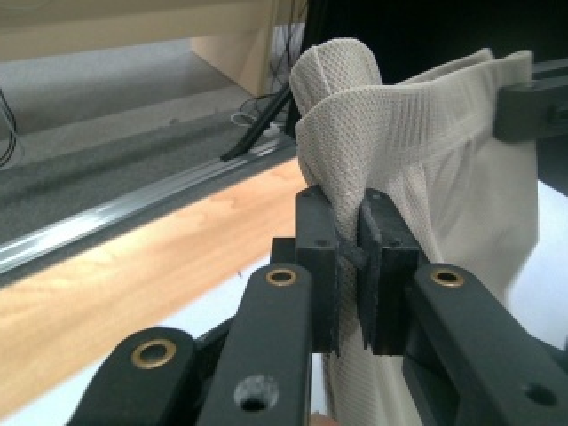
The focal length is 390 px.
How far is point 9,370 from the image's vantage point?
25.3cm

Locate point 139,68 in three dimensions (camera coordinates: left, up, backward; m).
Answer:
(0.696, 0.699, -1.883)

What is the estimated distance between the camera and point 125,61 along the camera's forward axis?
1911mm

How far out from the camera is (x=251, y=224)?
1.235 ft

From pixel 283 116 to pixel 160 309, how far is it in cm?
146.7

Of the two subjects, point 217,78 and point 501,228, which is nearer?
point 501,228

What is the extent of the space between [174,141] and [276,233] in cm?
129.7

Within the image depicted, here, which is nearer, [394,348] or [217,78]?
[394,348]

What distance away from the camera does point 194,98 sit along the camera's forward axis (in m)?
1.79

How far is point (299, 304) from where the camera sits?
0.07m

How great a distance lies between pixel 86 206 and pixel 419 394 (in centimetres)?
135.5

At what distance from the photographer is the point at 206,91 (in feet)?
6.08

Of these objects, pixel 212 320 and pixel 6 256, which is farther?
pixel 6 256

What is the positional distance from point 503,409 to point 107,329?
0.29m

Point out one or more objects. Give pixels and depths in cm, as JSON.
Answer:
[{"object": "ribbed elastic waistband", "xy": [403, 125], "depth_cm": 12.3}]

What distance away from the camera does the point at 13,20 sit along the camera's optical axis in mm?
1059

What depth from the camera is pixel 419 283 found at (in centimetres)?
7.0

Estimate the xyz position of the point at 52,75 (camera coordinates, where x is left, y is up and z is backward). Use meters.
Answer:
(1.018, 0.606, -1.728)
